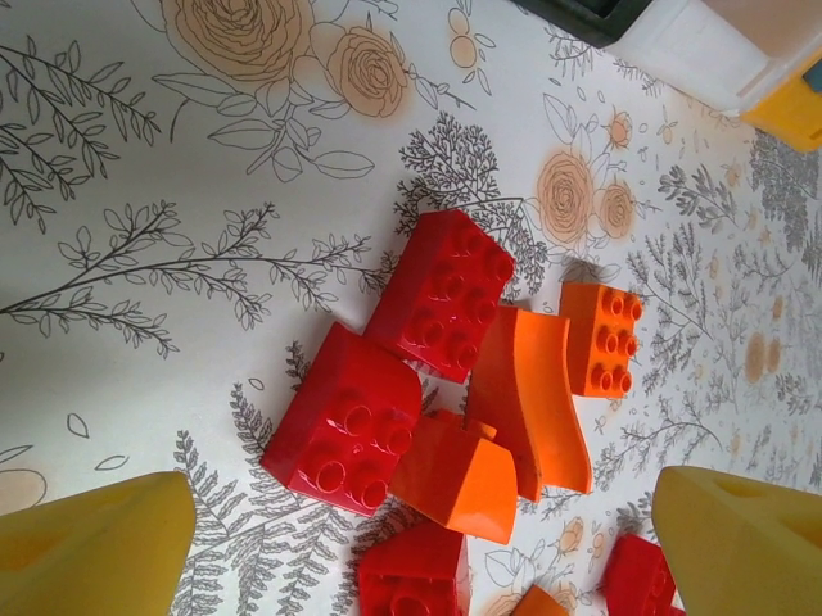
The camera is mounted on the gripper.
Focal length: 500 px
Question: A curtain drawn across the picture starting from the right side would cover which first, the orange studded brick at 603,336 or the orange wedge?
Answer: The orange studded brick.

Question: If the orange wedge and the orange studded brick at 603,336 were accidentally swapped, on which side of the orange wedge would the orange studded brick at 603,336 then be, left or right?
Answer: Left.

Question: After mirroring the image top-to-bottom, which would appear higher, the orange studded brick at 603,336 or the orange wedge?
Answer: The orange wedge.

